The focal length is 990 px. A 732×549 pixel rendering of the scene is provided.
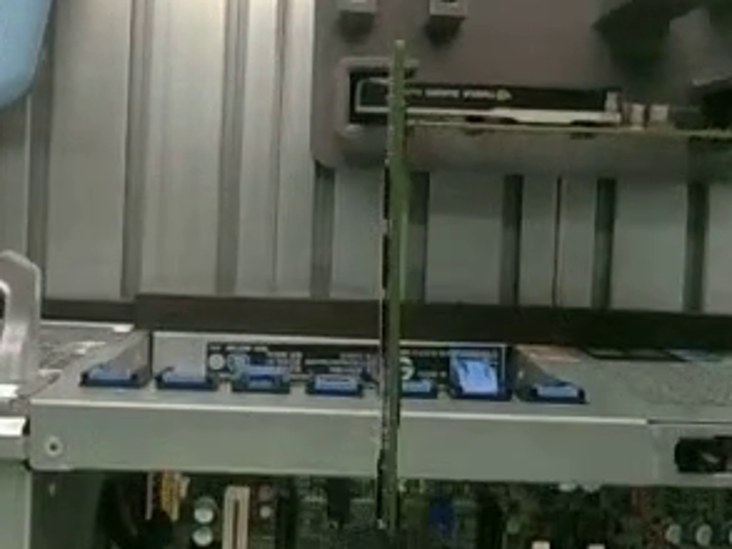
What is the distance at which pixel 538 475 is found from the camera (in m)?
0.250

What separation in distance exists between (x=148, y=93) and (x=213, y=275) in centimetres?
8.0

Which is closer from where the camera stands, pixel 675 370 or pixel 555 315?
pixel 675 370

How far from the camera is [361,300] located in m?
0.399

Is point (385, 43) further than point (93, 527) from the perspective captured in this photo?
Yes

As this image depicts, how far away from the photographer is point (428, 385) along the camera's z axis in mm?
272

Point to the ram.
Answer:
(395, 265)

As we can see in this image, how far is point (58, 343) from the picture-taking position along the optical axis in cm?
35.2

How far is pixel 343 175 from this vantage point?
41.2 centimetres

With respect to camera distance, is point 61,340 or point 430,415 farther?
point 61,340

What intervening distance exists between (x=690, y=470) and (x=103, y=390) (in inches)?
6.03

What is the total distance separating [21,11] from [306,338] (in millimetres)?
166

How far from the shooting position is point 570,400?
0.887 feet

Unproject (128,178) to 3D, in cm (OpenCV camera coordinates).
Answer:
(-9.9, -4.0, 40.6)

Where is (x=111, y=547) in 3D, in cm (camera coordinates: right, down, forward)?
(-9.0, 9.6, 34.5)

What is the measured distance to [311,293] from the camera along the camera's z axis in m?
0.415

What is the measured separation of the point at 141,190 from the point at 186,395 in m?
0.168

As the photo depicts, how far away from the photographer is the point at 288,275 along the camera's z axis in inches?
16.28
